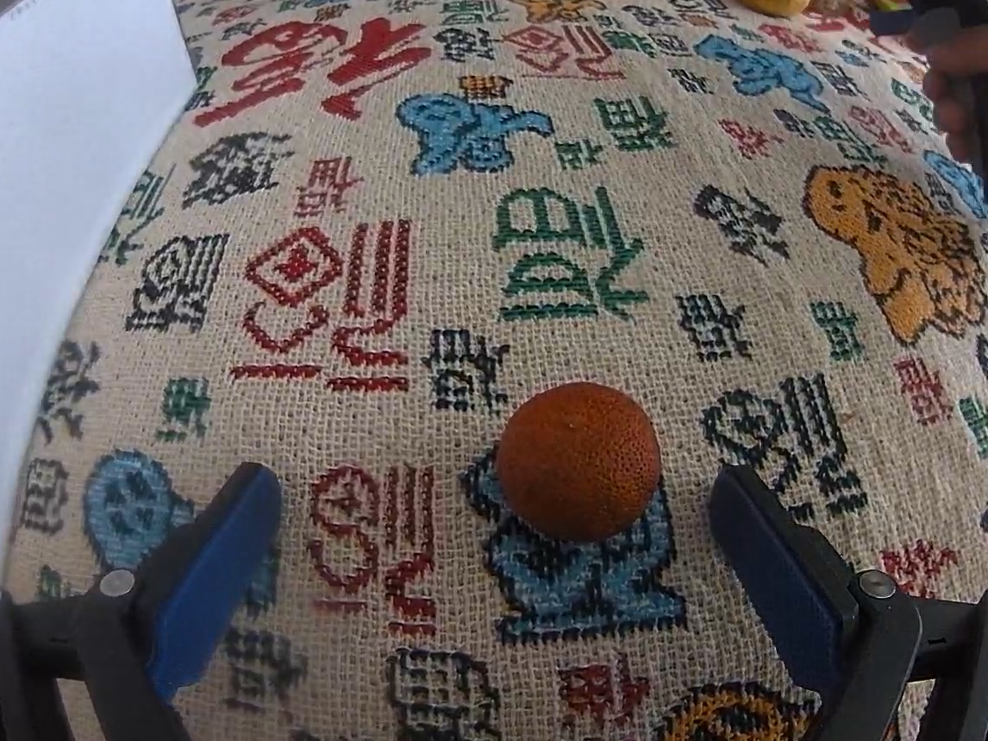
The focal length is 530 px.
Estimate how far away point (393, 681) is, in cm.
8.8
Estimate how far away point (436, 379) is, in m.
0.13
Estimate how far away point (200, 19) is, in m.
0.31
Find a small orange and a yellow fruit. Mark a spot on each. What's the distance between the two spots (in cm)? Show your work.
Small orange: at (576, 452), depth ≈ 9.3 cm
Yellow fruit: at (782, 1), depth ≈ 28.2 cm
Gap across the image ≈ 31.0 cm
Depth gap = 28.2 - 9.3 = 18.9 cm
Total distance = sqrt(gap across the image^2 + depth gap^2) = sqrt(31.0^2 + 18.9^2) = 36.3 cm
